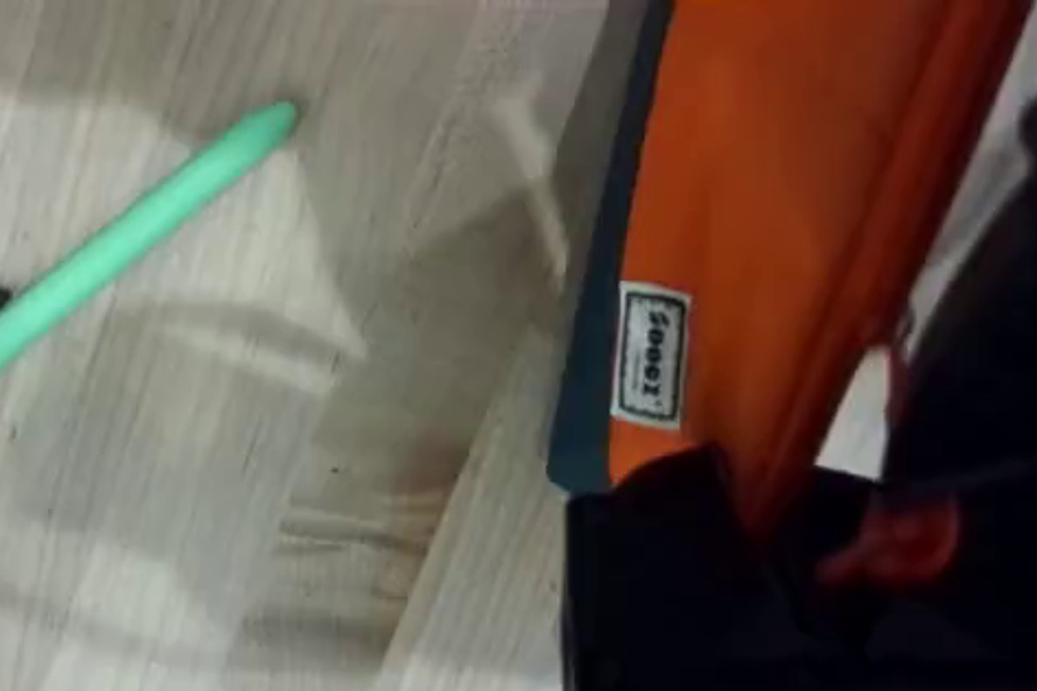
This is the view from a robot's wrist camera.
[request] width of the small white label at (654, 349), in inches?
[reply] 0.7 in
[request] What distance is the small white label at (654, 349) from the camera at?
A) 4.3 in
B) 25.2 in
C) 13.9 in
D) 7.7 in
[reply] D)
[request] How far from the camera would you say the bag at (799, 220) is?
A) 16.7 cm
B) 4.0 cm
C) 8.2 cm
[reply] A)
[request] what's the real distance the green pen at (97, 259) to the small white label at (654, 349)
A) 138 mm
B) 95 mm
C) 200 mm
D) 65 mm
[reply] A)
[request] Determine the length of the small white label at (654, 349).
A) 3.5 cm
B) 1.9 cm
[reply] A)
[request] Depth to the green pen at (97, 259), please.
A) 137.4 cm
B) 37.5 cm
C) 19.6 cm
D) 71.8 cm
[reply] C)
